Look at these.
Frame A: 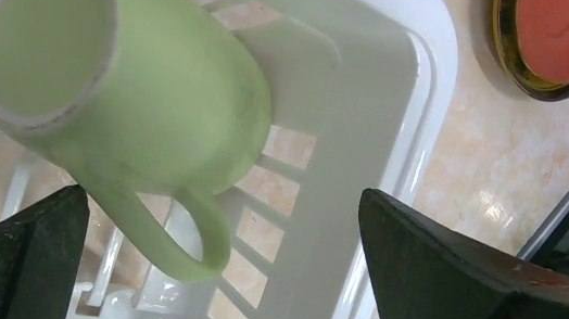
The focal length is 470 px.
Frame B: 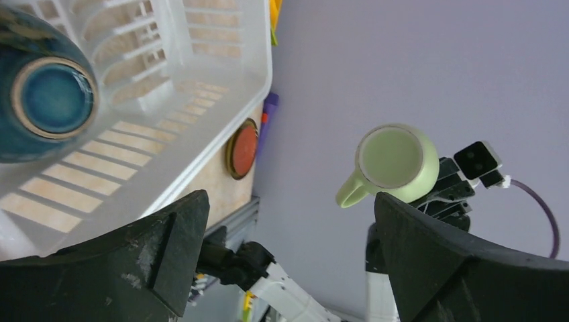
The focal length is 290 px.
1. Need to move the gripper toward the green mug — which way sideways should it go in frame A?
left
